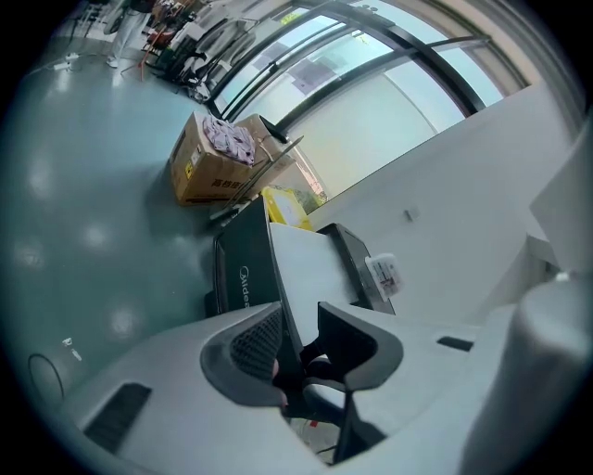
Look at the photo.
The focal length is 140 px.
> If I'm looking through this camera, how far away is the spot at (194,306), in millimeters? Return JSON.
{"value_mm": 611}
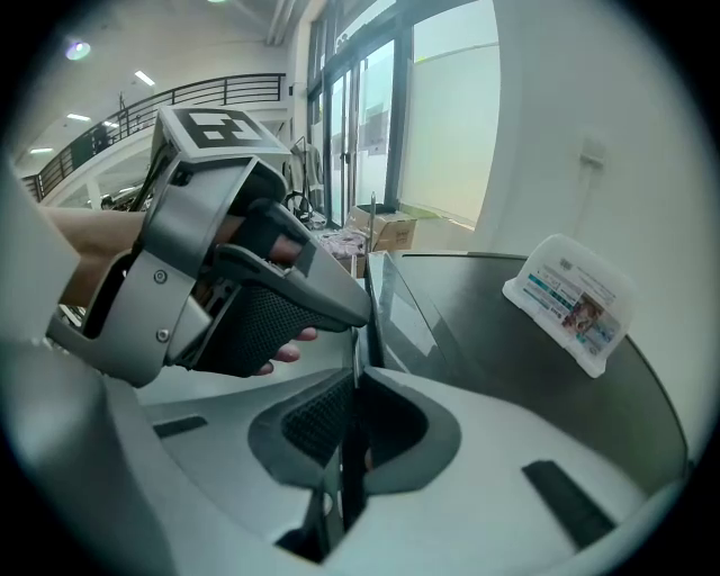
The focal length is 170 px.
> If I'm looking through this camera, how far away is the spot at (325,129), in millimeters? Return JSON.
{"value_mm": 1968}
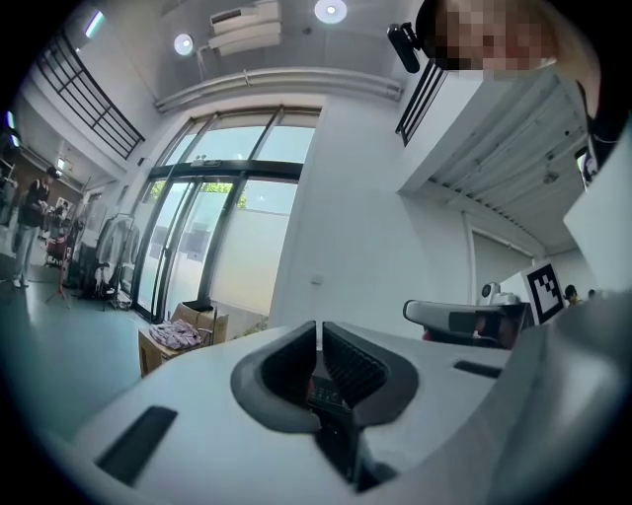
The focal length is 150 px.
> If I'm looking through this camera, how far away is the spot at (234,290), in millimeters? Return JSON.
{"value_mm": 1597}
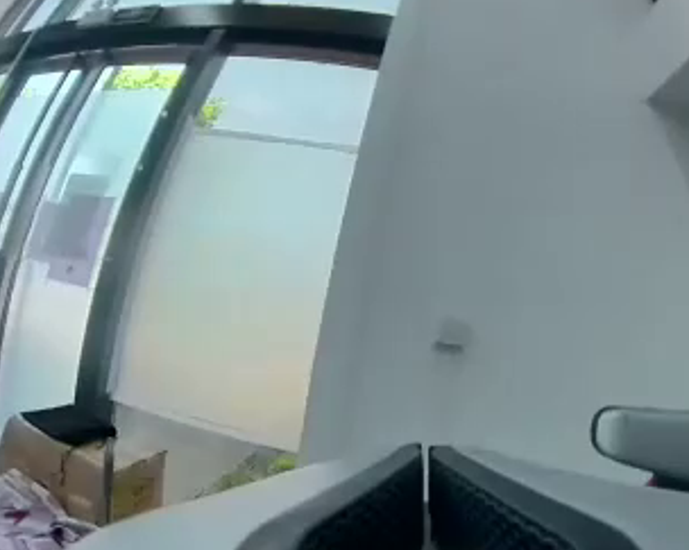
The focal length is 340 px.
> If I'm looking through this camera, how far away is the spot at (622,1), in millimeters? Return JSON.
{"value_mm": 1193}
